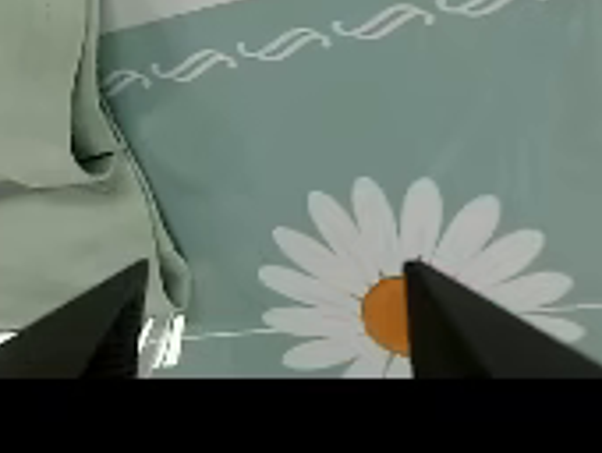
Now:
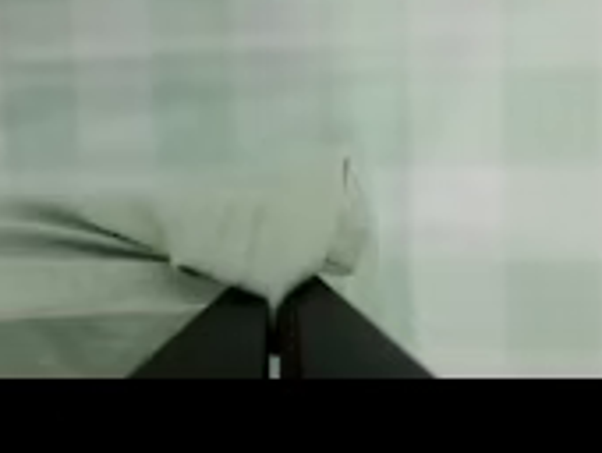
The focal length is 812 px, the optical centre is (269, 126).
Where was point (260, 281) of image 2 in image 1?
moved
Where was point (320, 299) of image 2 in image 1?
on the gripper
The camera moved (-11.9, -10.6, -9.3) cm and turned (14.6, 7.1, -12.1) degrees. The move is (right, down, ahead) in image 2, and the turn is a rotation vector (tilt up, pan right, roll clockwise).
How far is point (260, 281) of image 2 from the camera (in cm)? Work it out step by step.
Same point in image 1: it moved, so can't triangulate
Depth by eye ≈ 17.9 cm
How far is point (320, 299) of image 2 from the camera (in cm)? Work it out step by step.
Same point in image 1: it moves with the camera, so can't triangulate
Depth by eye ≈ 16.7 cm
